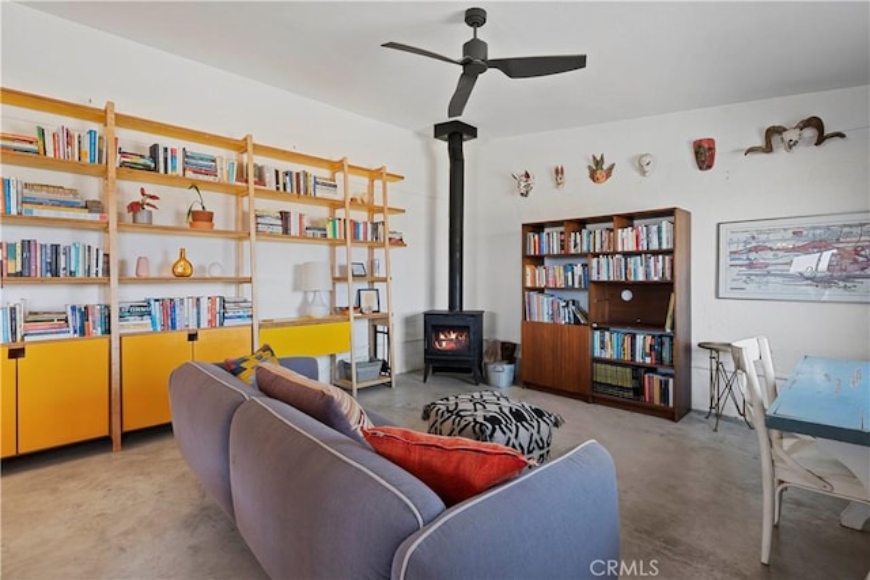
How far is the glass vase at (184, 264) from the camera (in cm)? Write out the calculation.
Endpoints: (182, 247), (182, 278)
Real size: about 22.8 cm
Apparent size = 278 - 247 = 31 px
Focal length: about 450 px
Depth = focal length * real size / apparent size = 450 * 22.8 / 31 = 331.0 cm
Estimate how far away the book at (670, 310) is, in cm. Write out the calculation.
Endpoints: (671, 292), (668, 332)
Real size: about 33.8 cm
Apparent size = sqrt((671 - 668)^2 + (332 - 292)^2) = 40 px
Depth = focal length * real size / apparent size = 450 * 33.8 / 40 = 380.2 cm
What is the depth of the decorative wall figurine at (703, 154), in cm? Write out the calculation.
Endpoints: (703, 137), (703, 171)
Real size: about 30.0 cm
Apparent size = 171 - 137 = 34 px
Depth = focal length * real size / apparent size = 450 * 30.0 / 34 = 397.1 cm
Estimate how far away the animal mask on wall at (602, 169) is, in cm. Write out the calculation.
Endpoints: (601, 153), (601, 183)
Real size: about 30.9 cm
Apparent size = 183 - 153 = 30 px
Depth = focal length * real size / apparent size = 450 * 30.9 / 30 = 463.5 cm
